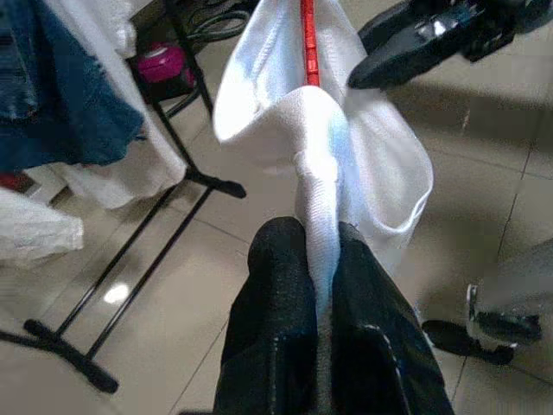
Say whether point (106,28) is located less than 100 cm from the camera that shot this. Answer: yes
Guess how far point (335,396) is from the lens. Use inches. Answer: I'd estimate 2.5 in.
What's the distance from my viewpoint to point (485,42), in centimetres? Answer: Maybe 20.8 cm.
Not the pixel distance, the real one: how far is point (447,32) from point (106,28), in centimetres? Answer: They're about 72.9 cm apart.
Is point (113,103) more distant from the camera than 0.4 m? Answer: yes
